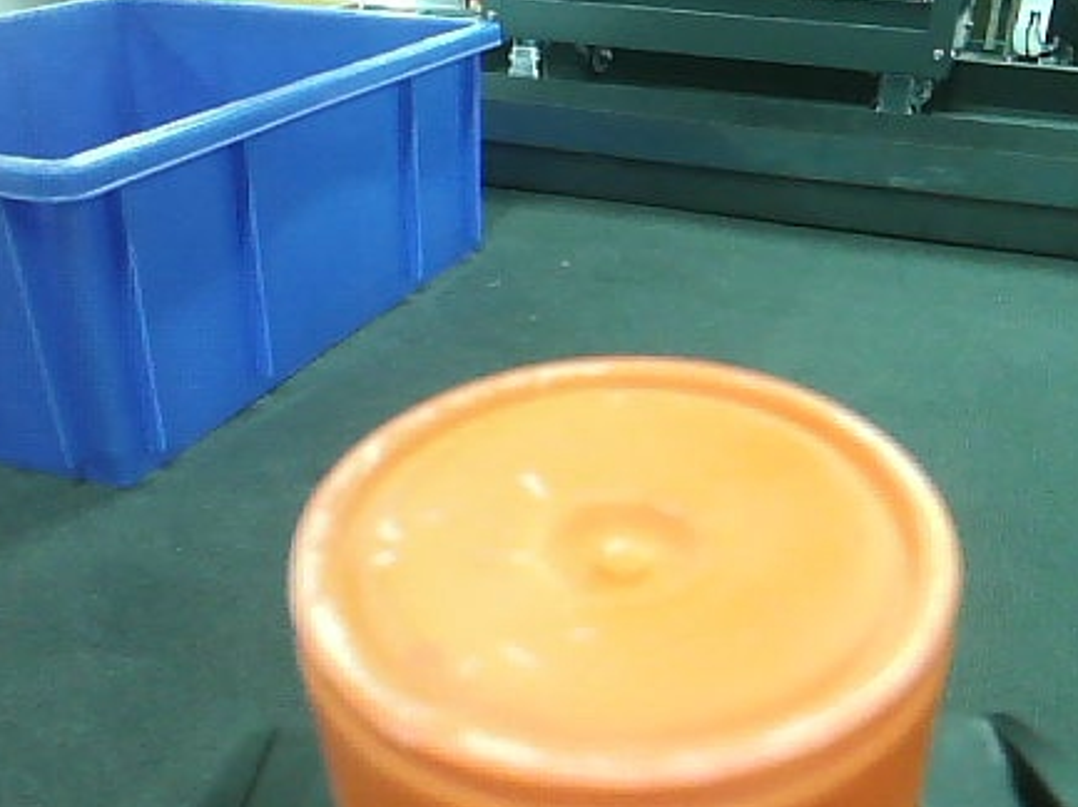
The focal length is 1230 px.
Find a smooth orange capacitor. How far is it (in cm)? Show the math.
Pixel: (628, 606)
Edge pixels: (322, 732), (929, 732)
Apparent size = 929 − 322 = 607 px
True size ≈ 3.8 cm
Depth = focal length × true size ÷ apparent size = 1230 × 3.8 ÷ 607 = 7.7 cm
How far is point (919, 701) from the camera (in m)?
0.07
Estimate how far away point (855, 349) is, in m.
0.82
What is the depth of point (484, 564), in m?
0.08
